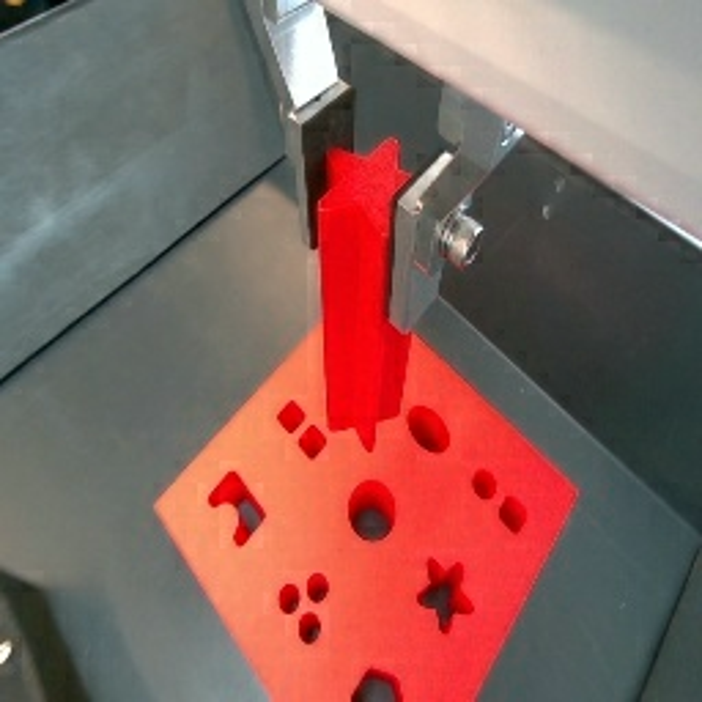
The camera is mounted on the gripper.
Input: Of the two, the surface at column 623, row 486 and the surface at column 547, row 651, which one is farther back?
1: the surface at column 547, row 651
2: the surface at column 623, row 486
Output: 2
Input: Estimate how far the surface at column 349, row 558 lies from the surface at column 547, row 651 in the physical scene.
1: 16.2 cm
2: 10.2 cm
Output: 1
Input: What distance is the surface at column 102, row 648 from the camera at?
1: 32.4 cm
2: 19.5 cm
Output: 1
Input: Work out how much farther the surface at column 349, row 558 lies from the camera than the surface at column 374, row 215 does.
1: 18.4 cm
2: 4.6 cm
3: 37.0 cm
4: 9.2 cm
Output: 1
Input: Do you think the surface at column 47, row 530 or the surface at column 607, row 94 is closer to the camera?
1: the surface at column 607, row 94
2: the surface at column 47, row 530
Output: 1
